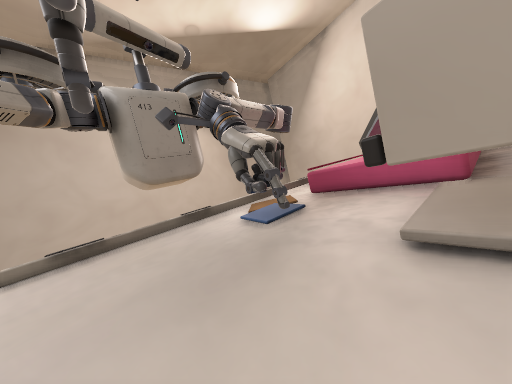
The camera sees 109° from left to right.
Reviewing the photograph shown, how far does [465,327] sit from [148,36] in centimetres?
77.1

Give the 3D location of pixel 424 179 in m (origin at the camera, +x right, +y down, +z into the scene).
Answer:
(0.238, -0.018, 0.257)

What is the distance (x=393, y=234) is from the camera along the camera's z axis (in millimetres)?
136

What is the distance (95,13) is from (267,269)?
0.678 m

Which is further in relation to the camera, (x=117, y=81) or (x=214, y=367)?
(x=117, y=81)

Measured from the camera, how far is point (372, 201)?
0.237m

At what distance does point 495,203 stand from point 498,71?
0.092 metres

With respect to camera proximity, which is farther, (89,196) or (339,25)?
(339,25)

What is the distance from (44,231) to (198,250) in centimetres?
236.0

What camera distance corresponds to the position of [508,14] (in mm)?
71

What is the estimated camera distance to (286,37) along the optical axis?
7.803 ft

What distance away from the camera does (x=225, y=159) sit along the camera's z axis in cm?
279.5

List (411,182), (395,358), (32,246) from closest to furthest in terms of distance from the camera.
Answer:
1. (395,358)
2. (411,182)
3. (32,246)

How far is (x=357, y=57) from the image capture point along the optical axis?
217.7 cm

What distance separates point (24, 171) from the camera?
160.7 cm

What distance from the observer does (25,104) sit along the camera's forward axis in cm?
34.0

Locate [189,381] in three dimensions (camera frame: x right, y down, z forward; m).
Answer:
(-0.024, 0.068, 0.066)

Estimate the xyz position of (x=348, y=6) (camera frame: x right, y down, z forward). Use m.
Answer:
(1.080, -2.165, 2.124)

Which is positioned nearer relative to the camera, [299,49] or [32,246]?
[32,246]

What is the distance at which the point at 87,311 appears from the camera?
0.133m

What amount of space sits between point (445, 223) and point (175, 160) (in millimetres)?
583

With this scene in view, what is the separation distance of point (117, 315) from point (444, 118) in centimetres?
21.9

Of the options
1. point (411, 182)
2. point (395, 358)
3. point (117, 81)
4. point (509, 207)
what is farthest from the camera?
point (117, 81)
